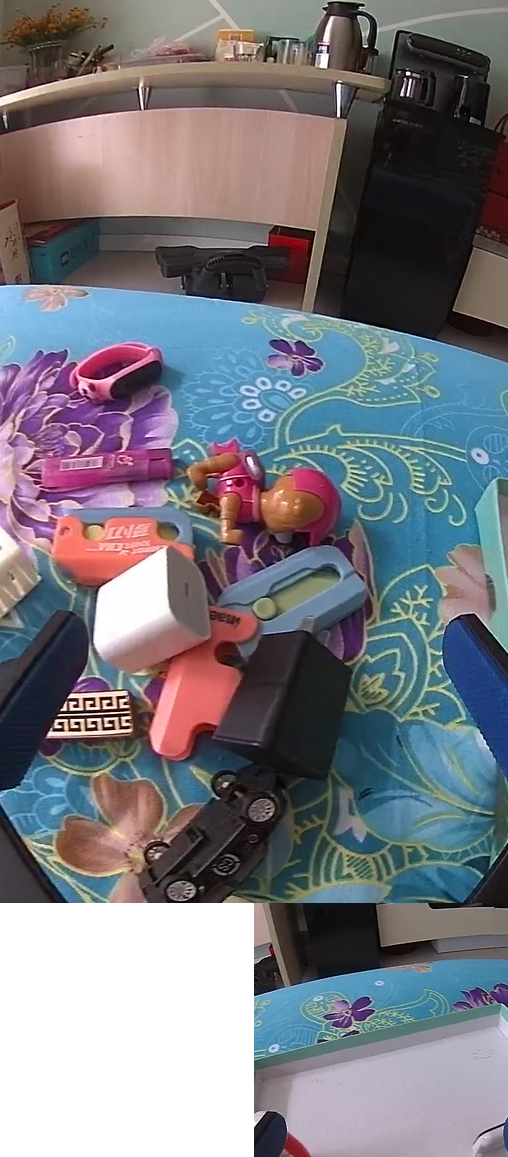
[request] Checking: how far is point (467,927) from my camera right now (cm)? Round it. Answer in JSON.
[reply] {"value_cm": 132}
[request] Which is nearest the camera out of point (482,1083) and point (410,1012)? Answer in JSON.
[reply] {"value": "point (482,1083)"}
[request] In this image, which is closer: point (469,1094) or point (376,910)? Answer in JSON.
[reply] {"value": "point (469,1094)"}
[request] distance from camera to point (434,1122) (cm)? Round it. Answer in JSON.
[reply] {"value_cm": 22}
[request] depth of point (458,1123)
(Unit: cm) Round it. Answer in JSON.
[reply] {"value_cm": 21}
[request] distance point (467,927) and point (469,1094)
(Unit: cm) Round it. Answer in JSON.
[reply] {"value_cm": 131}
